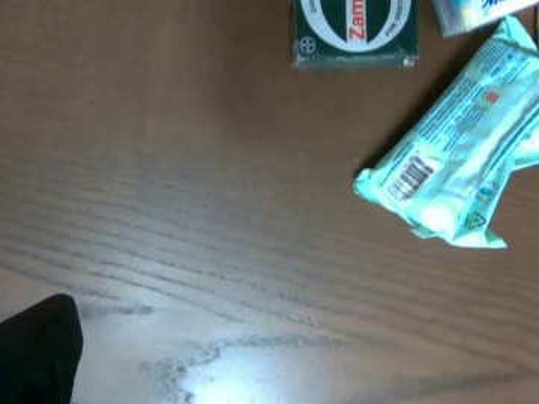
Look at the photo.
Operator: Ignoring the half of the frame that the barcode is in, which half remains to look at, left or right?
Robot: left
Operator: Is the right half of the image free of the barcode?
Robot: no
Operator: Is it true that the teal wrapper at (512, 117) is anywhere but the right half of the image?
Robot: no
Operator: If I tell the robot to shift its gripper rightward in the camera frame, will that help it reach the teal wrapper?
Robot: yes
